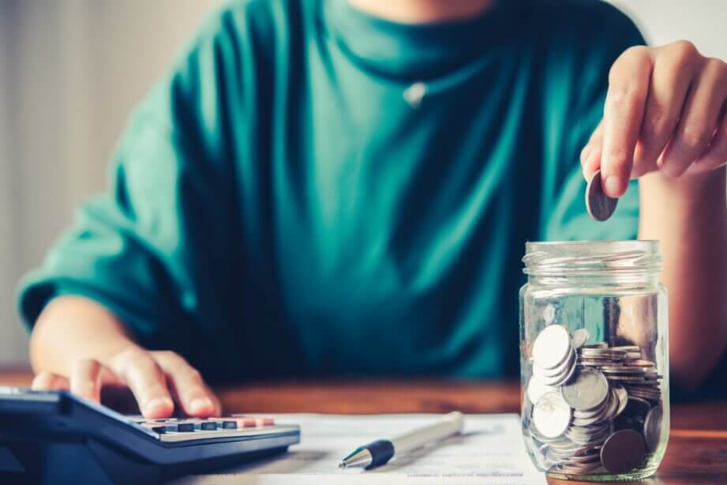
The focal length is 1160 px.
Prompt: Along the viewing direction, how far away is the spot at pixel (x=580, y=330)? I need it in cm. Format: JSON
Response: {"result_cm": 54.3}

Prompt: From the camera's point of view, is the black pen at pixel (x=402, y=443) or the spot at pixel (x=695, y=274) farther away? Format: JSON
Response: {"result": "spot at pixel (x=695, y=274)"}

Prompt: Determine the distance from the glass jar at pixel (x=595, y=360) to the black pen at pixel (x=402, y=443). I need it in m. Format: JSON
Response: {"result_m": 0.120}

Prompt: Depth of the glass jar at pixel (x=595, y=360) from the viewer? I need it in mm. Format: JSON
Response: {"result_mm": 528}

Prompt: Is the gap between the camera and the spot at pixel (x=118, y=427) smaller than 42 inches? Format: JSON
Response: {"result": true}

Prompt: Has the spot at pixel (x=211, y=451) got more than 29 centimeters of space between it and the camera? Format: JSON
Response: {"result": true}

